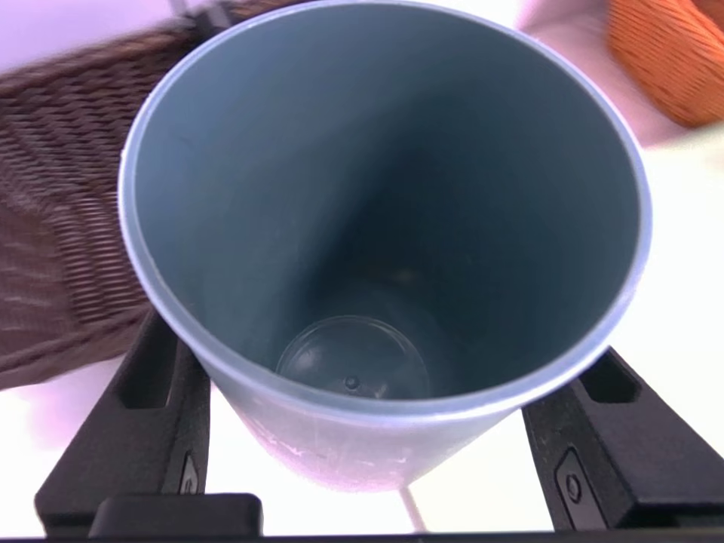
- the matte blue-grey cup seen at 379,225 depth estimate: 14 cm
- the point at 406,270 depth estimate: 15 cm
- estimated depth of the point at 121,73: 30 cm
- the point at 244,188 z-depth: 11 cm
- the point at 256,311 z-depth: 14 cm
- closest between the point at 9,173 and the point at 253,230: the point at 253,230
